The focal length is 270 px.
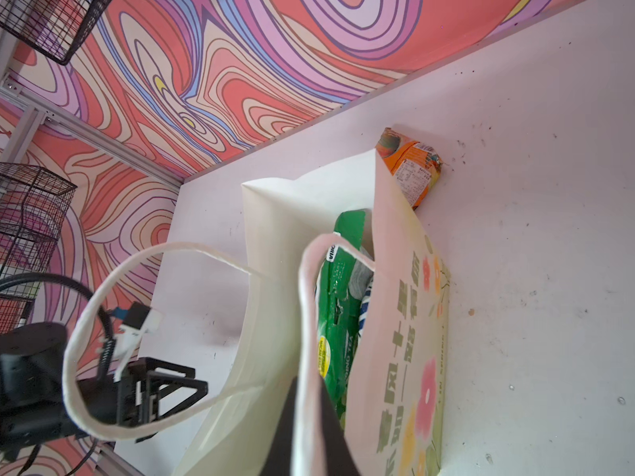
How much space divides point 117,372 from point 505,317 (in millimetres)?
465

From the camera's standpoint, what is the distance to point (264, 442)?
0.580 ft

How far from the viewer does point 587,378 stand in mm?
267

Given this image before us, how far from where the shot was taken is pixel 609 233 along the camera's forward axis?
0.957ft

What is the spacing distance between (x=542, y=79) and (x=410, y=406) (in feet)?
1.405

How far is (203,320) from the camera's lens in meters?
0.596

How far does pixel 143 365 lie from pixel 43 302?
1.596ft

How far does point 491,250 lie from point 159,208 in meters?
0.914

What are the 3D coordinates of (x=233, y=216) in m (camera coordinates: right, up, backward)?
(-0.216, 0.051, -0.662)

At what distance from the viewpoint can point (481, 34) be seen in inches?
17.79

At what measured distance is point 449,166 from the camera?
0.403m

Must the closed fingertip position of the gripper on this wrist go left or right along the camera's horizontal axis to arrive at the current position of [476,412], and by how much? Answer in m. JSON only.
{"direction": "right", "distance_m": 0.178}

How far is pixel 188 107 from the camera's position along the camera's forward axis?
0.636 m

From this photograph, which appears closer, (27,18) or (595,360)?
(595,360)

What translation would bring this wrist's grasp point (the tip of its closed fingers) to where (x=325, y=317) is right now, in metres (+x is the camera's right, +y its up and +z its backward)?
(0.011, 0.006, -0.065)

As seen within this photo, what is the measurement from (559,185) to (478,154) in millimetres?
98

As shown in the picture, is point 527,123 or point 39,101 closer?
point 527,123

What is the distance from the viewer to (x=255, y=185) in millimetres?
194

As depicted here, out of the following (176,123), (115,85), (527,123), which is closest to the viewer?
(527,123)

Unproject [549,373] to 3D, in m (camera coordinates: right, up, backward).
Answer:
(0.231, -0.127, -0.281)

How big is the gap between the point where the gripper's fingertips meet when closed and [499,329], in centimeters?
30.7

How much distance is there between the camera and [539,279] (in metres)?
0.308

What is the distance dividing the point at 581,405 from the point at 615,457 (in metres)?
0.036

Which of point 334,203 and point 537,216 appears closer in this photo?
point 334,203

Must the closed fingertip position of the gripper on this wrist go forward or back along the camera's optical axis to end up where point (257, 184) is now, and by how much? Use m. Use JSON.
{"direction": "forward", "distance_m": 0.098}

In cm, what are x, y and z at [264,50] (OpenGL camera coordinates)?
(-10.2, 33.5, -50.4)

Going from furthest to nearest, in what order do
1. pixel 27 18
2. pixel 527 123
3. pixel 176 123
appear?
pixel 176 123 → pixel 27 18 → pixel 527 123
